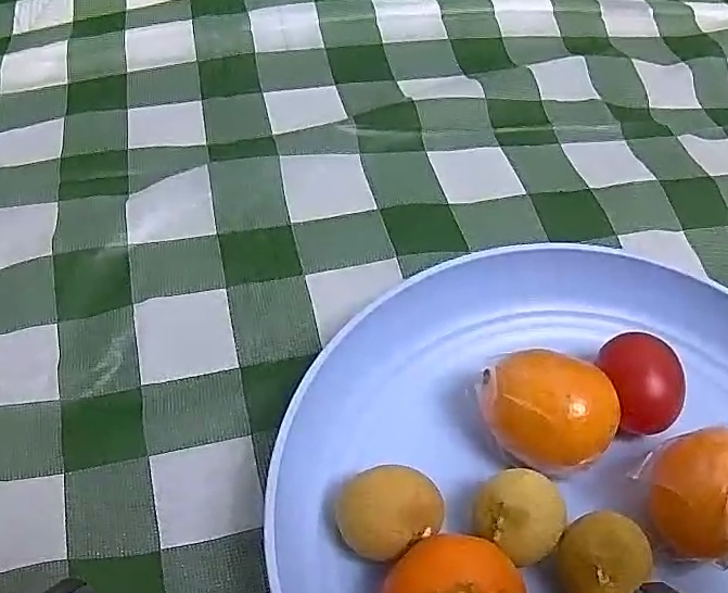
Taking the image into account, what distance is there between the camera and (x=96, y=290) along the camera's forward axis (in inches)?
10.82

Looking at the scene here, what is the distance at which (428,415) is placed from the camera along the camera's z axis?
0.246m

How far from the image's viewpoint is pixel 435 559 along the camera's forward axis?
0.190 meters

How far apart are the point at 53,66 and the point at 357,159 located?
0.159m

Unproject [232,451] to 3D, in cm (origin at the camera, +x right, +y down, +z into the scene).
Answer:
(-4.1, 4.7, 24.2)

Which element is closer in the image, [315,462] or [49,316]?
[315,462]

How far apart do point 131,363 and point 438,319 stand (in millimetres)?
102

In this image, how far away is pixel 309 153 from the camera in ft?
1.058

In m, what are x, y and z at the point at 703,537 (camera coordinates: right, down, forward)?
(0.095, 0.065, 0.203)

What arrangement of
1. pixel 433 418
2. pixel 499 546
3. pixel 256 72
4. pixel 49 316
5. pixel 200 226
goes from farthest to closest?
pixel 256 72 → pixel 200 226 → pixel 49 316 → pixel 433 418 → pixel 499 546

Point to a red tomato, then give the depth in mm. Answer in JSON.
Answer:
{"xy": [642, 369], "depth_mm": 237}

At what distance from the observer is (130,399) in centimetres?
25.2

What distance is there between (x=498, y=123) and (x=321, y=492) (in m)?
0.195

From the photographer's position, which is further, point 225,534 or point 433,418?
point 433,418

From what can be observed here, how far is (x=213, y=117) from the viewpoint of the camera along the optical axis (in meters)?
0.341

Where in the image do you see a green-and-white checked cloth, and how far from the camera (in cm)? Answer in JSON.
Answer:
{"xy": [64, 158], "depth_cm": 31.7}

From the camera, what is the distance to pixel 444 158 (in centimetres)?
32.9

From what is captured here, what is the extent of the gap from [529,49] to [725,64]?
111 mm

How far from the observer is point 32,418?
24.5 cm
